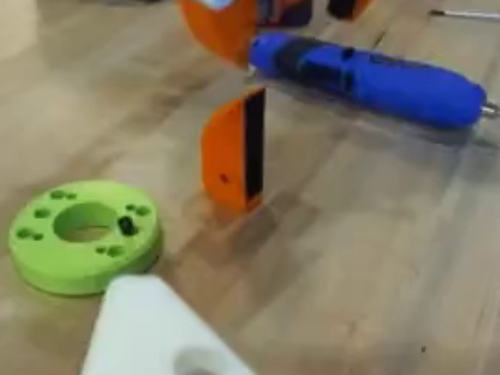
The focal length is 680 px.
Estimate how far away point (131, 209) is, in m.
0.423
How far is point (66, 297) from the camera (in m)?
0.385
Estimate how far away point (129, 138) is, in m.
0.519
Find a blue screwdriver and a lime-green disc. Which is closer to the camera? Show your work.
Blue screwdriver: at (418, 92), depth ≈ 53.0 cm
Lime-green disc: at (83, 236), depth ≈ 42.4 cm
Comparison: 42.4 < 53.0
Closer: lime-green disc
